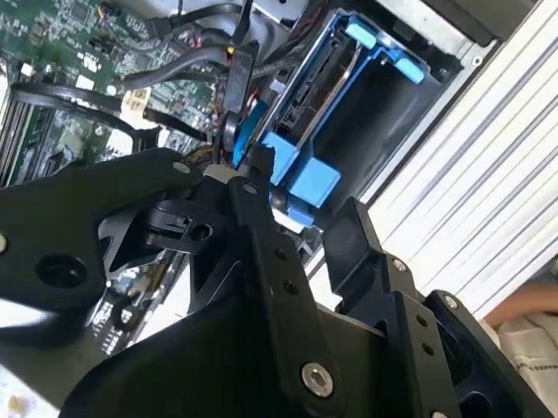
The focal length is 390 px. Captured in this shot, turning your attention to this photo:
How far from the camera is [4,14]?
0.32 metres

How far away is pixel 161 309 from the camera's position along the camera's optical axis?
10.67 inches

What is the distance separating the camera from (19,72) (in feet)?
1.09

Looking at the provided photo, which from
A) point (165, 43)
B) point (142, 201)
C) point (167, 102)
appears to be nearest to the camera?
point (142, 201)

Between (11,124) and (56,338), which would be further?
(11,124)

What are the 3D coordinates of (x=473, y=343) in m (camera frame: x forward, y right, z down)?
(0.098, 0.050, 0.035)

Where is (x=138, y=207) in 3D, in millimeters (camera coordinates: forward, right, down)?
(88, -31, 0)

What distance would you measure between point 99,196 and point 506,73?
0.38 meters

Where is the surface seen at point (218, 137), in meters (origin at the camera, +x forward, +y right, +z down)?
(0.291, -0.045, -0.053)

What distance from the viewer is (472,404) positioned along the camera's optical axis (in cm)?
9.2

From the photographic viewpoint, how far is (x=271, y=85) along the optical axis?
0.866 ft

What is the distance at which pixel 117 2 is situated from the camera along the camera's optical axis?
32.3 centimetres

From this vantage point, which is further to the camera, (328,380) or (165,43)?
(165,43)

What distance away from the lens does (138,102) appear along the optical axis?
23.3cm

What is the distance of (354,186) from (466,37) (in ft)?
0.34

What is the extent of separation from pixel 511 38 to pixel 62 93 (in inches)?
13.90

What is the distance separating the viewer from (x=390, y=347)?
0.09 m

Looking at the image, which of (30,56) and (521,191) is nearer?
(30,56)

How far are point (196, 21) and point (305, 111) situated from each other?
16.5cm

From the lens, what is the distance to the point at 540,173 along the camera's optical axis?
38.7cm

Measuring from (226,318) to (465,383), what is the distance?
0.209ft

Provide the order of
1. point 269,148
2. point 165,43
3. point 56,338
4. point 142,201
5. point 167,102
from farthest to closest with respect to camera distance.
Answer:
point 167,102
point 165,43
point 269,148
point 142,201
point 56,338

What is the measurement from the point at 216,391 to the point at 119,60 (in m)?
0.34
